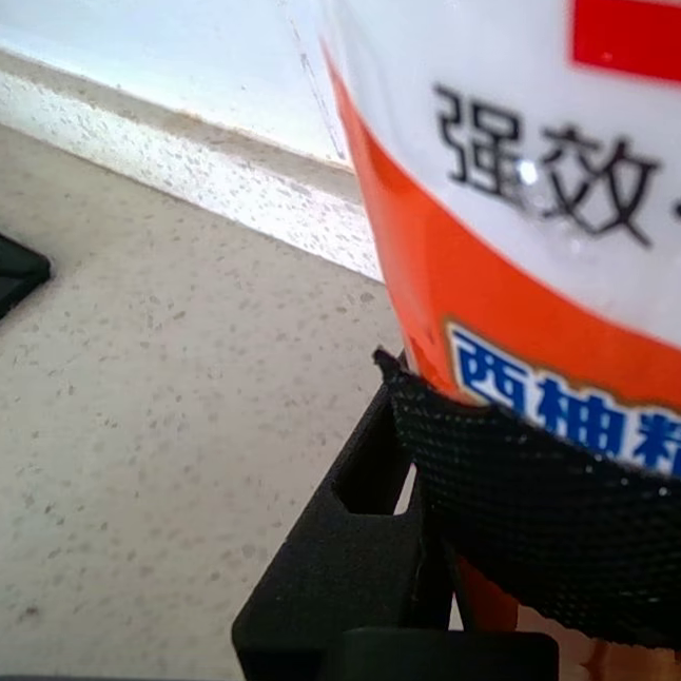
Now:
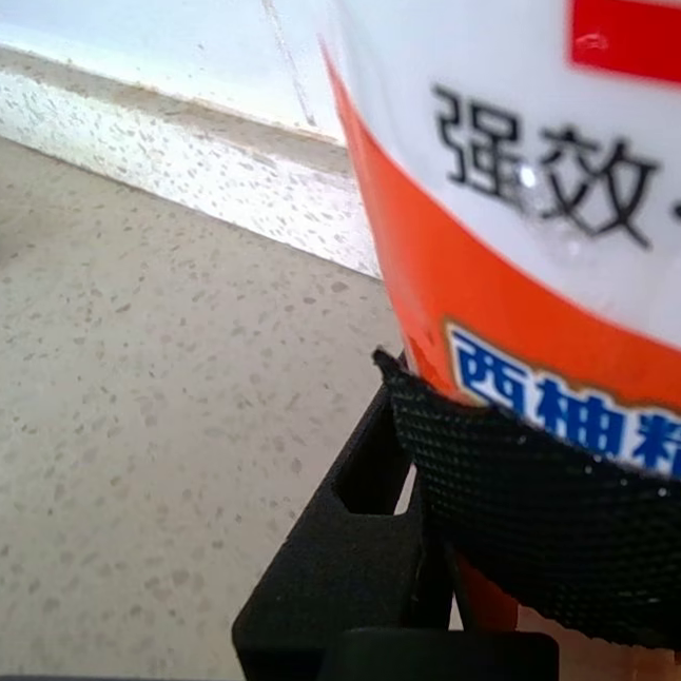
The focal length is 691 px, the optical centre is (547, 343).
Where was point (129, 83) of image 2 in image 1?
[175, 110]
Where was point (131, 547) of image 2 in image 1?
[205, 525]
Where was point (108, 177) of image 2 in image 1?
[154, 188]
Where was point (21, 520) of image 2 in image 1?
[113, 501]
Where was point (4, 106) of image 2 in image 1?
[58, 122]
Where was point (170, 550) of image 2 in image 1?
[238, 528]
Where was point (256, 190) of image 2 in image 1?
[293, 212]
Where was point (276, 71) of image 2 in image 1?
[311, 111]
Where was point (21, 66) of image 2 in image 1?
[75, 89]
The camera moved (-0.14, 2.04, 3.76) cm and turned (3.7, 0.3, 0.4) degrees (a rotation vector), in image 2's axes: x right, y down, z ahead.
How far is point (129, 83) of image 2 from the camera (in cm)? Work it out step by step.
In image 1: (175, 110)
Lens distortion: small
Corrected for the turn = (175, 110) rotated by (-3.7, -0.3, -0.4) degrees = (176, 161)
Disparity in y = 161 − 83 = 78 px
Pixels from centre = 161 − 343 = -182 px
Depth = (focal length × move down − pixels from centre × move ahead) ÷ disparity = (691 × 2.04 − (-182) × 3.76) ÷ 78 = (1409.64 − (-684.32)) ÷ 78 = 2093.96 ÷ 78 = 26.8 cm
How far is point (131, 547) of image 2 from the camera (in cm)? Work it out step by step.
In image 1: (205, 525)
Lens distortion: small
Corrected for the turn = (205, 525) rotated by (-3.7, -0.3, -0.4) degrees = (195, 577)
Disparity in x = 195 − 131 = 64 px
Pixels from centre = 195 − 547 = -352 px
Depth = (focal length × move right − pixels from centre × move ahead) ÷ disparity = (691 × (-0.14) − (-352) × 3.76) ÷ 64 = (-96.74 − (-1323.52)) ÷ 64 = 1226.78 ÷ 64 = 19.2 cm
